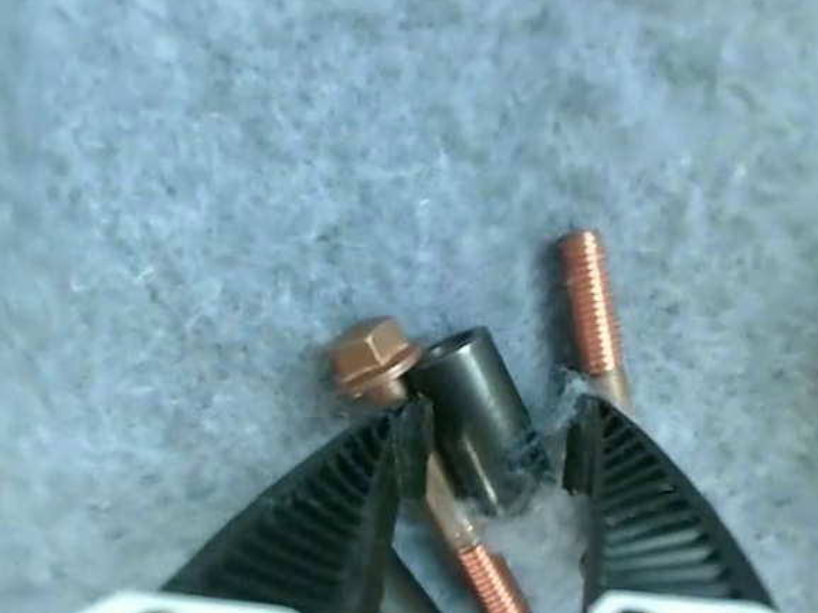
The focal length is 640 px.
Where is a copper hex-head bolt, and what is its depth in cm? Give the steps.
Location: (597, 334)
Edges: (579, 232), (608, 398)
Span in the image = sqrt((608 - 579)**2 + (398 - 232)**2) = 169 px
Real span ~ 3.3 cm
Distance from the camera = focal length * real span / span in the image = 640 * 3.3 / 169 = 12.5 cm
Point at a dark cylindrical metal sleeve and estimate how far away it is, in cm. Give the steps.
Location: (486, 440)
Edges: (436, 445), (523, 406)
Span in the image = sqrt((523 - 436)**2 + (445 - 406)**2) = 95 px
Real span ~ 1.7 cm
Distance from the camera = focal length * real span / span in the image = 640 * 1.7 / 95 = 11.5 cm
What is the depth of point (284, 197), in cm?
12.3
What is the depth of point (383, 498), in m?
0.102
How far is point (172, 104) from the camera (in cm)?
12.0
